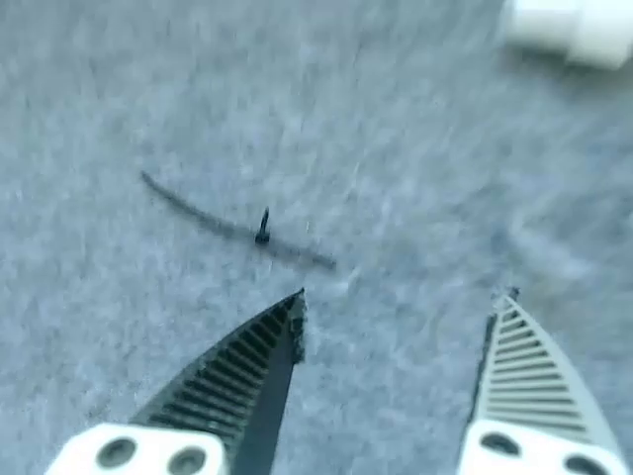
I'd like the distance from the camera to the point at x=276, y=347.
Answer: 0.110 metres
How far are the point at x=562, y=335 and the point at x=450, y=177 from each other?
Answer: 0.065 metres
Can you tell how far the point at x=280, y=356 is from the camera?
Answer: 0.113 metres
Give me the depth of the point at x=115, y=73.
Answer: 0.237 metres
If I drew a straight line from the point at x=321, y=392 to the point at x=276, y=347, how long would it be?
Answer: 0.069 metres
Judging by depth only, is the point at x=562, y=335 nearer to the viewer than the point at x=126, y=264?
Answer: Yes
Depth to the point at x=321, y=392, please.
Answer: 0.170 metres
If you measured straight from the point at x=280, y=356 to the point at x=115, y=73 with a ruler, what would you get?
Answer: 0.196 metres
